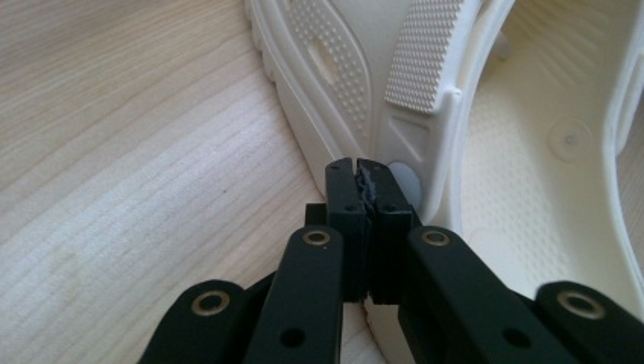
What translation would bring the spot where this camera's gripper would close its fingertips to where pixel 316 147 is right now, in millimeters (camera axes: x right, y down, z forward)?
(-12, -15, 16)

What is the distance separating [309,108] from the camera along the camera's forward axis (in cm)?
12.5

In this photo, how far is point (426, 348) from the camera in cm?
6.7

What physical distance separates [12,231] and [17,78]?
0.06 meters

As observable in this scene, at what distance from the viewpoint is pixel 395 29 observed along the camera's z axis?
0.09m

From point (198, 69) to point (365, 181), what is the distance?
9.7cm

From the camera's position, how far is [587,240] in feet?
0.55

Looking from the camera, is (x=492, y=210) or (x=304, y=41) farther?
(x=492, y=210)

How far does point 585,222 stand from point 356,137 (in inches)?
5.57

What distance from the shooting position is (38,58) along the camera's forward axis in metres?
0.13

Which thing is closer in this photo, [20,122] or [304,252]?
[304,252]

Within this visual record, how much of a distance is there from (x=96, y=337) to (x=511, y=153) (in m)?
0.20

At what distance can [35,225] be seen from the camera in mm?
114

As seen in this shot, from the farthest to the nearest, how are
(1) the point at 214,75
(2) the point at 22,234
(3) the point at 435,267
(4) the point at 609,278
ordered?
(4) the point at 609,278, (1) the point at 214,75, (2) the point at 22,234, (3) the point at 435,267

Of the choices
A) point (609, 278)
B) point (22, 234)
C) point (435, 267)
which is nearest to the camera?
point (435, 267)

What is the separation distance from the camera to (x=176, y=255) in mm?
124

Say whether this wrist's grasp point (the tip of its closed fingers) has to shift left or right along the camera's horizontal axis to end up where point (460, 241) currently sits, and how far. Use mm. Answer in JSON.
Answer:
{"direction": "right", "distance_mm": 21}

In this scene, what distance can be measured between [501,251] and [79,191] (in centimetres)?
18.6

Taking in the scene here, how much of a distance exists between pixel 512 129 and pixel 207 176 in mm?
158

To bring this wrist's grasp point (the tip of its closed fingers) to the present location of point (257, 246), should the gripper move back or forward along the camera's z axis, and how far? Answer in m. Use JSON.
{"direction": "forward", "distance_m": 0.021}

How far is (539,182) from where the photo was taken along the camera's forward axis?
0.574 ft

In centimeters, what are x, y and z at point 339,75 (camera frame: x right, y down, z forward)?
(0.6, -3.6, 11.1)

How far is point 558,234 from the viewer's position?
0.563 ft

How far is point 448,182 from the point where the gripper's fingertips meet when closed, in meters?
0.03

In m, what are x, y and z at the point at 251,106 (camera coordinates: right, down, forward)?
(-0.031, -0.034, 0.147)

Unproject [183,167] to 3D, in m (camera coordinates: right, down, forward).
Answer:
(-0.056, -0.006, 0.132)
